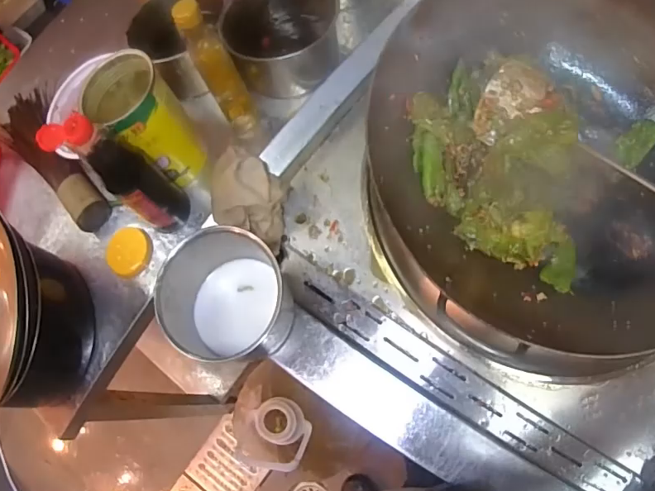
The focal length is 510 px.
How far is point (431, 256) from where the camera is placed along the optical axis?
0.509 metres

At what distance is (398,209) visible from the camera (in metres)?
0.527

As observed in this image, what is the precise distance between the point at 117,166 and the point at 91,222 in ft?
0.615

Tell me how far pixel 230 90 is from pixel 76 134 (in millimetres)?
238

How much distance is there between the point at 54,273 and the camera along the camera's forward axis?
2.100 ft

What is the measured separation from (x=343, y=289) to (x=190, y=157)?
10.88 inches

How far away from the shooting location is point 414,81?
1.929 ft

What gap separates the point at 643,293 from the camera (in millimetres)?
515

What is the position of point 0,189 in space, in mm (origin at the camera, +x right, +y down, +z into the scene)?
(-598, -98, 787)

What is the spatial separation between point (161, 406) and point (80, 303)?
463mm

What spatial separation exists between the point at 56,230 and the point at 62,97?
0.678 ft

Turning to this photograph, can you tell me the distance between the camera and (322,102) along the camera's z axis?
0.690 meters

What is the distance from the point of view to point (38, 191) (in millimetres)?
763

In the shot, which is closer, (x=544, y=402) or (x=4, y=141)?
(x=544, y=402)

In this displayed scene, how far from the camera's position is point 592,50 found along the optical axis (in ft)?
1.984

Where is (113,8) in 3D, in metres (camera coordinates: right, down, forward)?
(-0.421, -0.441, 0.838)

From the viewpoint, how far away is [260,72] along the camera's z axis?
67.0cm

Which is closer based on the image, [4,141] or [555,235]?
[555,235]

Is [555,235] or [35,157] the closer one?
[555,235]

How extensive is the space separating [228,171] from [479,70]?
1.142 ft

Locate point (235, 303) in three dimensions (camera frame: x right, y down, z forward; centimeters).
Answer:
(-11.0, 6.9, 60.2)
